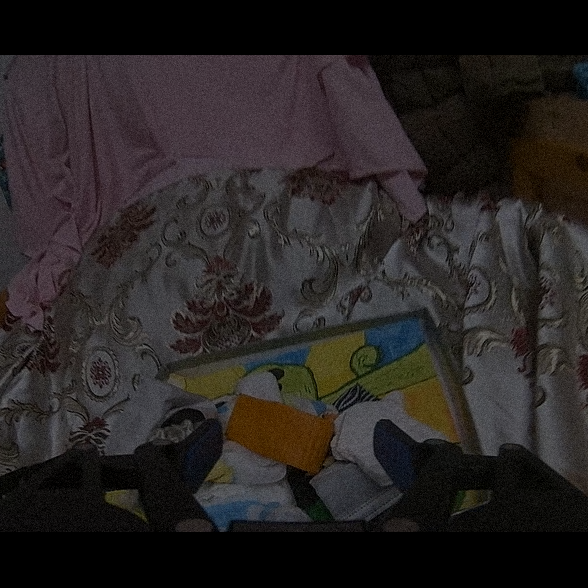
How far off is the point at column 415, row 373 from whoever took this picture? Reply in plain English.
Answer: The depth of the point at column 415, row 373 is 13.3 inches.
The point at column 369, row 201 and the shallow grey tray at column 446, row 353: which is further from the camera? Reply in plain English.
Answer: In this photo, of the point at column 369, row 201 and the shallow grey tray at column 446, row 353, the more distant one is the point at column 369, row 201.
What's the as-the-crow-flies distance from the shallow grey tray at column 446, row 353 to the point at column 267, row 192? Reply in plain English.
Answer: Measured in 3D, the distance from the shallow grey tray at column 446, row 353 to the point at column 267, row 192 is 14.9 inches.
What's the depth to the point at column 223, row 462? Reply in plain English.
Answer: Seen from the camera, the point at column 223, row 462 lies at a depth of 9.6 inches.
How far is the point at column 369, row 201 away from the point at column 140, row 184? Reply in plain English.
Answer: The point at column 369, row 201 and the point at column 140, row 184 are 25.4 inches apart.
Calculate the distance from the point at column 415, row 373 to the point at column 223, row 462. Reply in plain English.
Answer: The distance separating the point at column 415, row 373 and the point at column 223, row 462 is roughly 8.2 inches.
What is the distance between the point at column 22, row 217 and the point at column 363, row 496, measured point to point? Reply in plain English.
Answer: The estimated distance from the point at column 363, row 496 to the point at column 22, row 217 is 46.3 inches.
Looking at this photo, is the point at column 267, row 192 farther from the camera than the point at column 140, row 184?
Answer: No.
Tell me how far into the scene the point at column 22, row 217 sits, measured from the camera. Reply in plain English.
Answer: The distance from the camera to the point at column 22, row 217 is 33.5 inches.
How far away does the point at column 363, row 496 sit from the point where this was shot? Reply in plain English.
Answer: The point at column 363, row 496 sits 8.2 inches from the camera.
